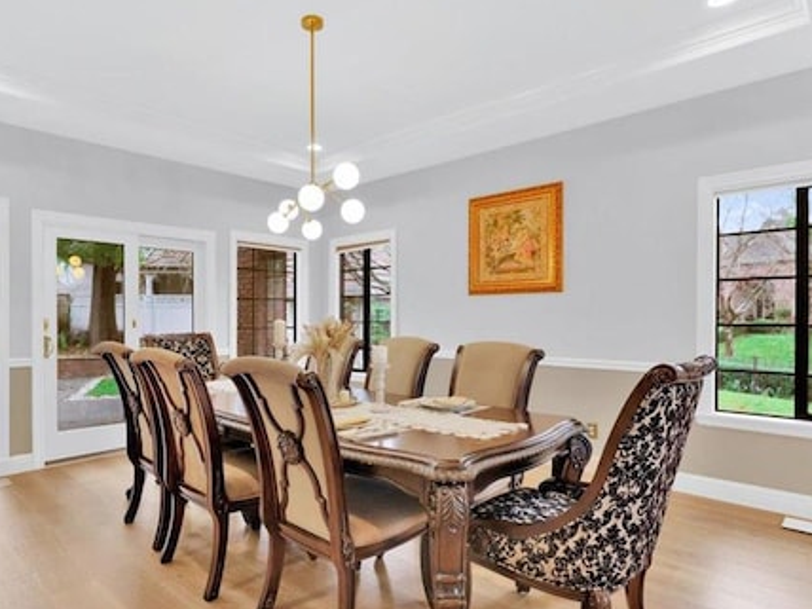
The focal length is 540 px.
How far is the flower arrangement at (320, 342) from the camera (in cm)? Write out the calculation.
Edges: (292, 354), (355, 331)
Physical size ≈ 30.7 cm
Apparent size = √((355 − 292)² + (354 − 331)²) = 67 px
Distance = focal length × physical size ÷ apparent size = 540 × 30.7 ÷ 67 = 247.4 cm
